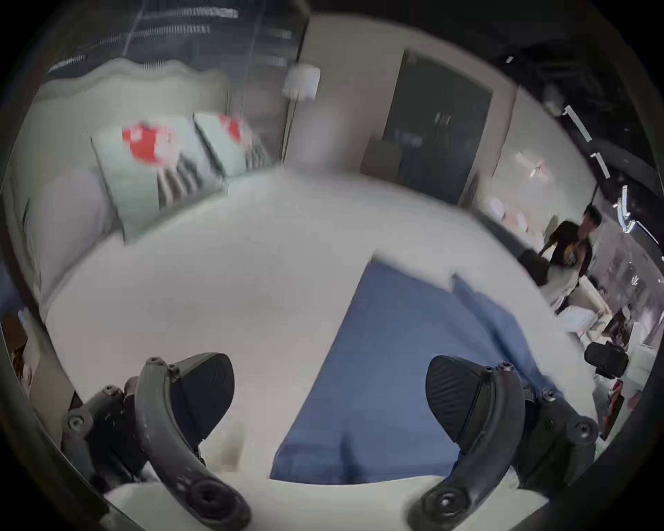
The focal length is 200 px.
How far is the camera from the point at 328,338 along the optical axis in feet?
0.897

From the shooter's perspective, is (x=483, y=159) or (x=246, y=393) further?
(x=483, y=159)

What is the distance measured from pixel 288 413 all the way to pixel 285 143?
117.68 inches

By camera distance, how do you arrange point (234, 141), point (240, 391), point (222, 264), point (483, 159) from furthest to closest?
1. point (483, 159)
2. point (234, 141)
3. point (222, 264)
4. point (240, 391)

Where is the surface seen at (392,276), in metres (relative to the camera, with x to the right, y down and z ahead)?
(0.130, 0.024, 0.419)

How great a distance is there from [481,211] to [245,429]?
3.116 metres

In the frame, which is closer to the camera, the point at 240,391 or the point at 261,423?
the point at 261,423

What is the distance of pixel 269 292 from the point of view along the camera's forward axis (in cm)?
31.9

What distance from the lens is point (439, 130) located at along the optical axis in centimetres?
206.0

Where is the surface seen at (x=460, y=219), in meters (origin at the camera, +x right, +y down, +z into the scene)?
(0.806, -0.290, 1.052)

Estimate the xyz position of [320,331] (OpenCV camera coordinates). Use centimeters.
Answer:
(-1.8, 9.8, 28.0)

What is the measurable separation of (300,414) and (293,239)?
1.211 feet

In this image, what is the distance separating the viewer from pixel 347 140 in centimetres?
232.7

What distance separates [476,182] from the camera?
2.257 m

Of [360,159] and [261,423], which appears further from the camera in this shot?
[360,159]

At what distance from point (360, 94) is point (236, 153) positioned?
7.409 feet

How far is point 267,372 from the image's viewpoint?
0.215m

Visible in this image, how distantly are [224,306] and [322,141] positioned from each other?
8.950 feet

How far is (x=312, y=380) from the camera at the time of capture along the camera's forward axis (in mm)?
219

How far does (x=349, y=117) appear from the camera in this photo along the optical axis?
2.146m

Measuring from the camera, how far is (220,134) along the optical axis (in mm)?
681

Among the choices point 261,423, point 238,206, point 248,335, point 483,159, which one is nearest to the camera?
point 261,423

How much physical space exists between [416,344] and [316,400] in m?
0.154
